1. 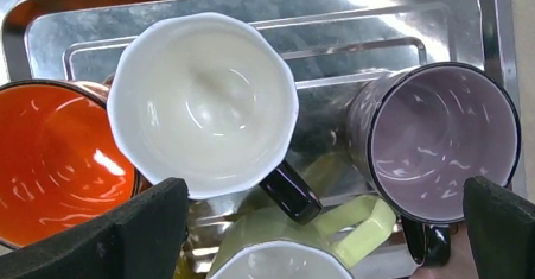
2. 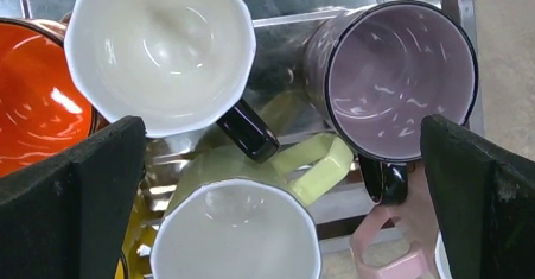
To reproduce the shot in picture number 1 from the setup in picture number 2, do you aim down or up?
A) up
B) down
A
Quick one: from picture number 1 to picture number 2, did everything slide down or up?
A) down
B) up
B
